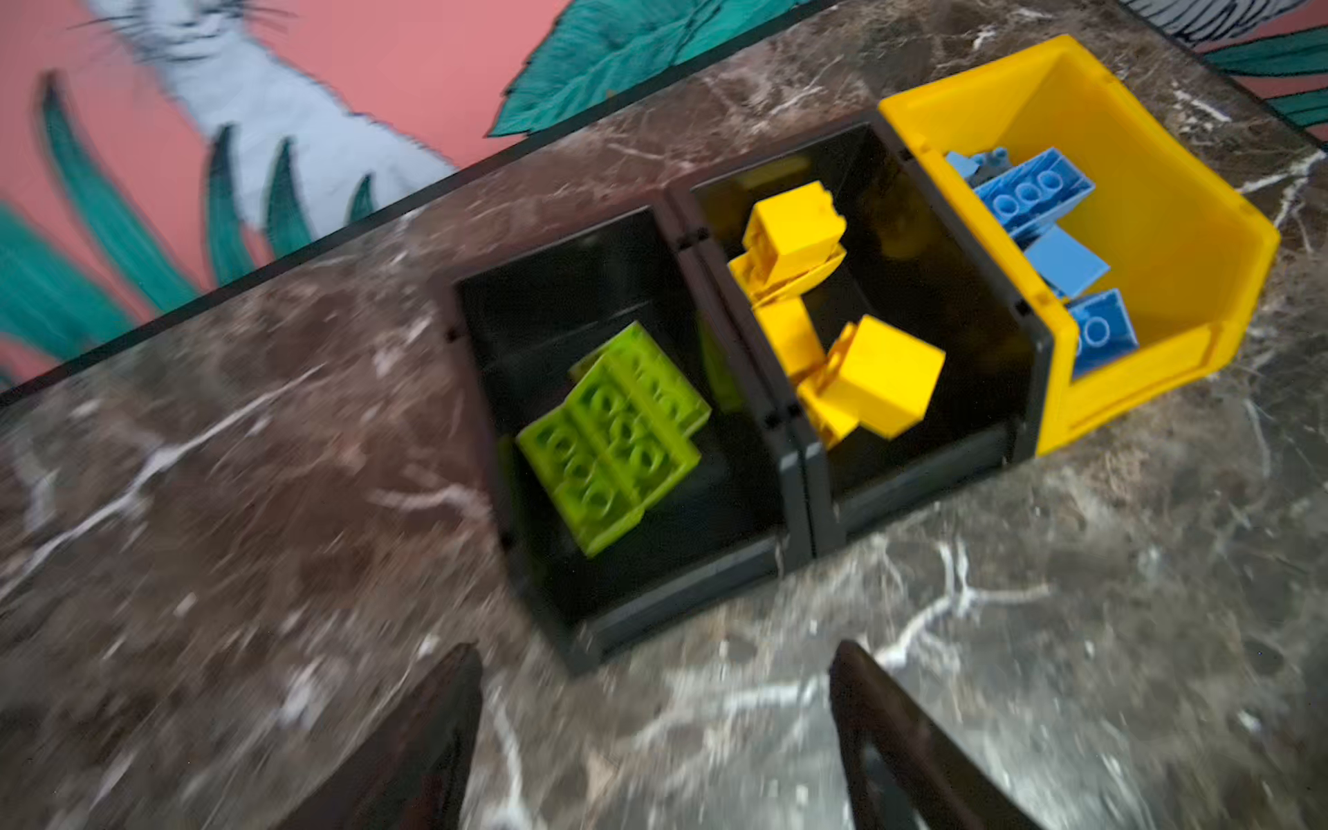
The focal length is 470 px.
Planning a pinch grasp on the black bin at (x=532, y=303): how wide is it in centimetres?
Around 11.7cm across.

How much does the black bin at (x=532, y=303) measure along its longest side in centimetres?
It's 17.5cm long.

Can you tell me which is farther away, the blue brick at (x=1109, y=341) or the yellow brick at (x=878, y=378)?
I'd go with the blue brick.

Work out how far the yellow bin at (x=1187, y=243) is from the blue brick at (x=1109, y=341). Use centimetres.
That's roughly 5.3cm.

